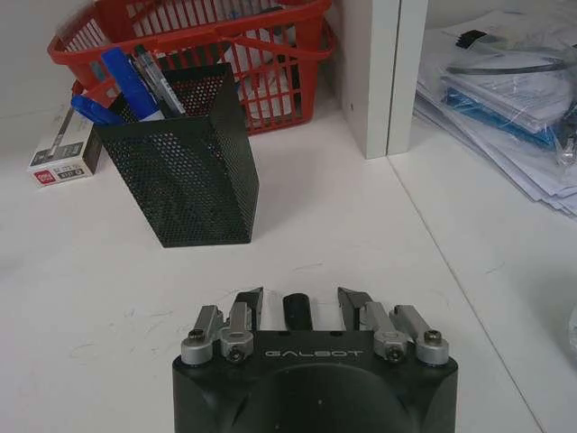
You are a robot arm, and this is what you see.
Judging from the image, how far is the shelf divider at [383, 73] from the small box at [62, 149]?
0.318 metres
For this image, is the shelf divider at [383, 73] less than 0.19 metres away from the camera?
no
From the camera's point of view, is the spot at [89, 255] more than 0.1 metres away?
yes
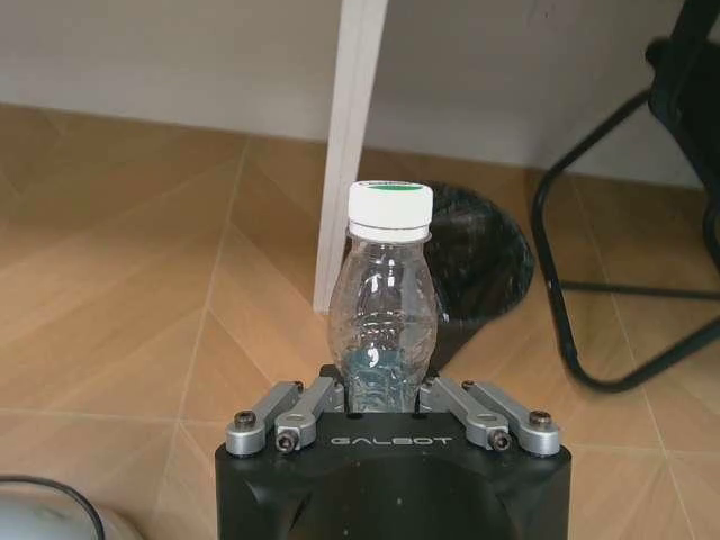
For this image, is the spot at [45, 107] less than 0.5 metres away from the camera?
no
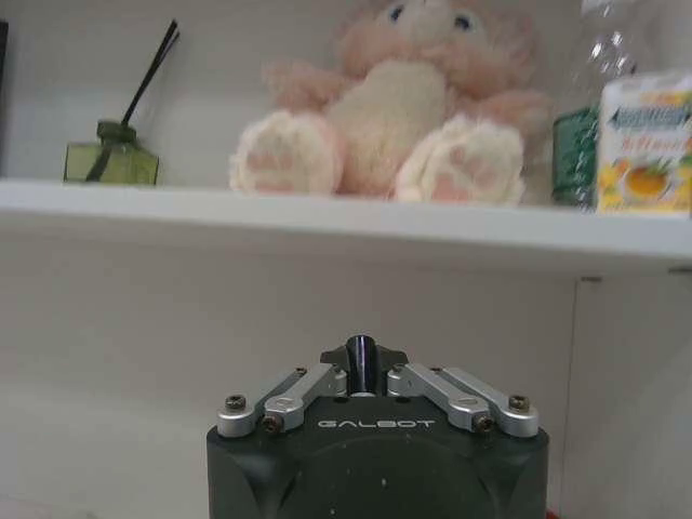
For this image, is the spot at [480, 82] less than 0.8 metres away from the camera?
yes
